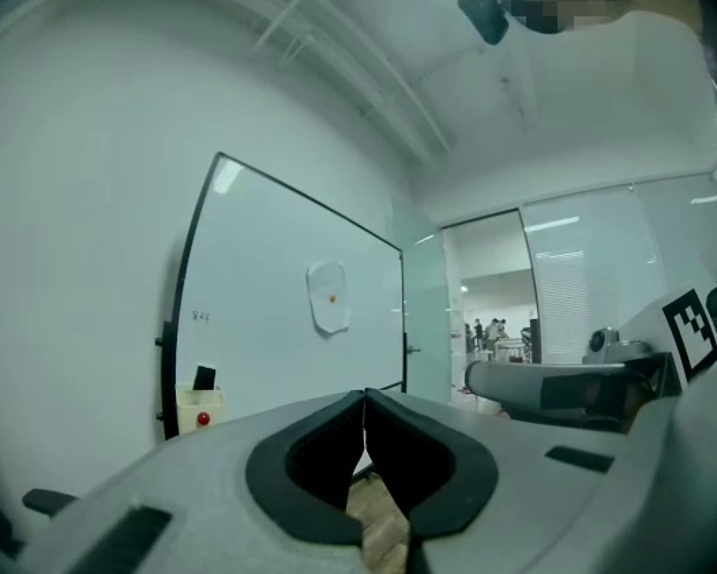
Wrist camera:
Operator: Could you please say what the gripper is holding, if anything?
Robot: Nothing visible.
Operator: How far apart, point to point, are the eraser @ [205, 376] and the box @ [196, 409] in metres?
Robot: 0.11
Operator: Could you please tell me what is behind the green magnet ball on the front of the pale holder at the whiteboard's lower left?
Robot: The ball is red, not green.
Operator: What is the depth value of the box @ [196, 409] in metres?
Robot: 0.38
Operator: What depth does the camera see the eraser @ [205, 376] at in metres?
Robot: 0.47
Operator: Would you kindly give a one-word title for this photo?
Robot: Whiteboard
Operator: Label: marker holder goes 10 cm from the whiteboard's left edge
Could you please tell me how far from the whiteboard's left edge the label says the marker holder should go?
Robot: The label says it should go 10 cm from the left edge.
Operator: The surface at [338, 127] vs the surface at [495, 161], which is nearer the lens?
Robot: surface at [338, 127]
